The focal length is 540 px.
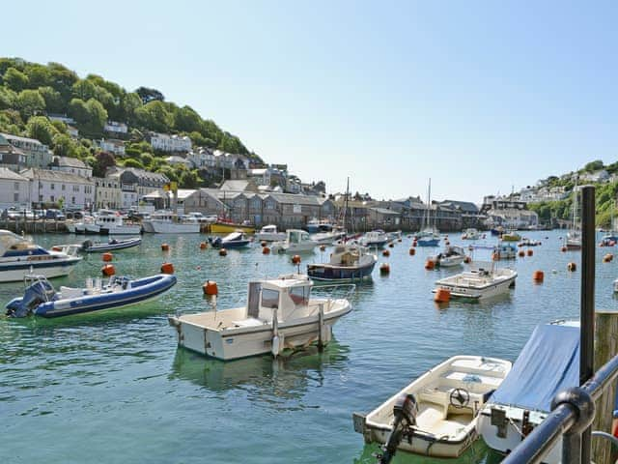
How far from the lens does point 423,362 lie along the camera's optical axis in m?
20.5

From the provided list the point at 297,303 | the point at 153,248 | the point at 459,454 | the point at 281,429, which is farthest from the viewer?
the point at 153,248

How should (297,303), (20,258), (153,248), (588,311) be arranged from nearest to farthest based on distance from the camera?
(588,311), (297,303), (20,258), (153,248)

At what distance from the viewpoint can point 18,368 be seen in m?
18.8

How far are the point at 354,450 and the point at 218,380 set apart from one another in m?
6.39

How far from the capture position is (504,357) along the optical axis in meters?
22.1

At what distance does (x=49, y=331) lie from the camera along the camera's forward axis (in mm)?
23953

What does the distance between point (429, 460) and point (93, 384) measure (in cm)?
1113

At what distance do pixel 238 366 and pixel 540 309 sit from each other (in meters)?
22.2

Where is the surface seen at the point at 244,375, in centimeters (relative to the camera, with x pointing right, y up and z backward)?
(-219, -489, -1831)

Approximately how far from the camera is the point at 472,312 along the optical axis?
3152 centimetres

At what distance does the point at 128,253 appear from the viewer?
2432 inches

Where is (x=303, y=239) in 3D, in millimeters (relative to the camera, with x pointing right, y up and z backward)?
(-740, -1009, -74812)

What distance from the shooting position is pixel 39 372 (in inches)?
727

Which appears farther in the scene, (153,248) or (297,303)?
(153,248)

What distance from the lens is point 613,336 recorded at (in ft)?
19.7

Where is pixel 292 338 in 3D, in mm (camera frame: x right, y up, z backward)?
(-657, -4149, -20875)

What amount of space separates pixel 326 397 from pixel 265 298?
19.7 feet

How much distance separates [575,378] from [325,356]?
10.5 meters

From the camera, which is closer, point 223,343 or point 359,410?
point 359,410

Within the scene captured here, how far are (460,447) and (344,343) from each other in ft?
37.9

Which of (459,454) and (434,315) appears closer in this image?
(459,454)

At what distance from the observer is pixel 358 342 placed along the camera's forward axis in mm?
23297
